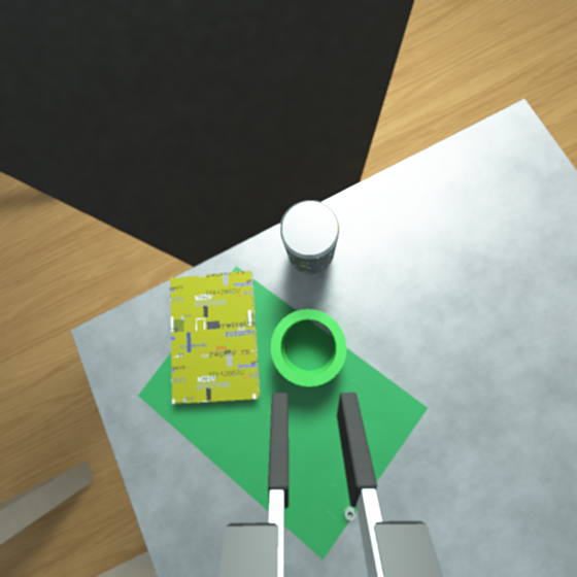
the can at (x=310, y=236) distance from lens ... 35.2 centimeters
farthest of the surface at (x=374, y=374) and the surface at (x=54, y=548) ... the surface at (x=54, y=548)
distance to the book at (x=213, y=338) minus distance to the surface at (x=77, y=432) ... -97.1 centimeters
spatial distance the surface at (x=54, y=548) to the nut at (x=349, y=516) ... 175.0 centimeters
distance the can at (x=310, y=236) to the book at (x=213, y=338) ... 21.7 centimeters
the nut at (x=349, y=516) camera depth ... 40.4 centimeters
